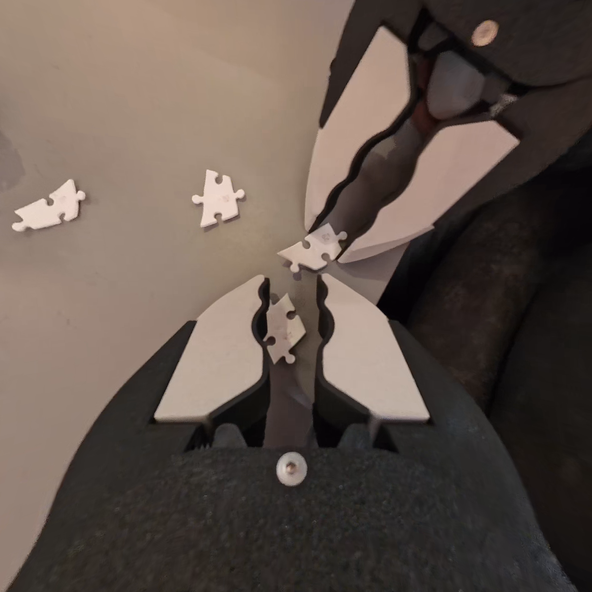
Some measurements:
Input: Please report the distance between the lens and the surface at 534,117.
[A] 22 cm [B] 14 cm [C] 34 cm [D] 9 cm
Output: [D] 9 cm
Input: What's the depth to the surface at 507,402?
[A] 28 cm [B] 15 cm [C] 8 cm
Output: [B] 15 cm
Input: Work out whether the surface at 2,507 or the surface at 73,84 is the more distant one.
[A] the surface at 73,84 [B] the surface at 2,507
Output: [A] the surface at 73,84
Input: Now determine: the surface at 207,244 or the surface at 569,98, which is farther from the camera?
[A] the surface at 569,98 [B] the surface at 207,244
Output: [B] the surface at 207,244
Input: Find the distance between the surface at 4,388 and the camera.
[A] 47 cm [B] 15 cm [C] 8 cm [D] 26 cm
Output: [B] 15 cm
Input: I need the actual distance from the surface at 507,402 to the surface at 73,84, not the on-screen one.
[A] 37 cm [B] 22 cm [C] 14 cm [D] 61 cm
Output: [A] 37 cm
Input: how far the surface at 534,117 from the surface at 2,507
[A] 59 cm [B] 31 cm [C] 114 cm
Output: [B] 31 cm
